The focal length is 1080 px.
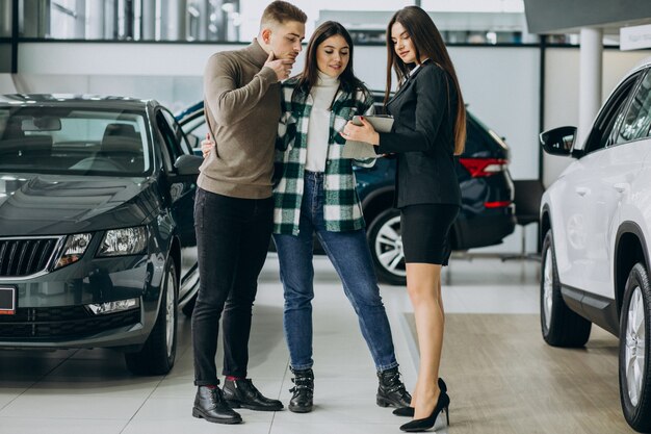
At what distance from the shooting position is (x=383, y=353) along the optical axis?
184 inches

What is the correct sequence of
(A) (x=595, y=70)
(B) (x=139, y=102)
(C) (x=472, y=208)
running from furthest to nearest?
(A) (x=595, y=70)
(C) (x=472, y=208)
(B) (x=139, y=102)

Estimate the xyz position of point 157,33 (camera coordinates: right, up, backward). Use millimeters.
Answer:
(-1945, 2120, -12539)

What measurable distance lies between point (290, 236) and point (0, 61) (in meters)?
9.06

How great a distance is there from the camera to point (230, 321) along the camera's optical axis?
4.59 metres

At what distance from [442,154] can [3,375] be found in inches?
98.8

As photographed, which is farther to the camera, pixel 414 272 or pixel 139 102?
pixel 139 102

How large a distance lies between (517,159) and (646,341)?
8679 millimetres

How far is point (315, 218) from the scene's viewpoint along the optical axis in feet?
14.8

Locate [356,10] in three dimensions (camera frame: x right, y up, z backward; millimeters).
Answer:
(354, 2376, -12492)

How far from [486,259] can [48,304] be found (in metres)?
8.04

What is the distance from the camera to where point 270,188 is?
4410 millimetres

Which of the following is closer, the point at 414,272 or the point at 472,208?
the point at 414,272

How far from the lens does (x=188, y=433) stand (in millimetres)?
4223

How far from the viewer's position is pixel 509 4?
12.5 meters

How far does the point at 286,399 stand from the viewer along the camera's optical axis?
488cm

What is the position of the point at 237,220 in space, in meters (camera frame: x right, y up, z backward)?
(-0.35, -0.01, -4.36)

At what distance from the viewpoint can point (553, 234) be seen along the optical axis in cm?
609

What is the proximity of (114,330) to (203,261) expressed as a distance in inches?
27.4

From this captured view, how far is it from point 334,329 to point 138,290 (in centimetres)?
229

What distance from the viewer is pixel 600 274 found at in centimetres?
491

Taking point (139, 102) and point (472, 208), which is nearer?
point (139, 102)

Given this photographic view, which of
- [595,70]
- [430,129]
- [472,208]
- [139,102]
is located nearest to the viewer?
[430,129]
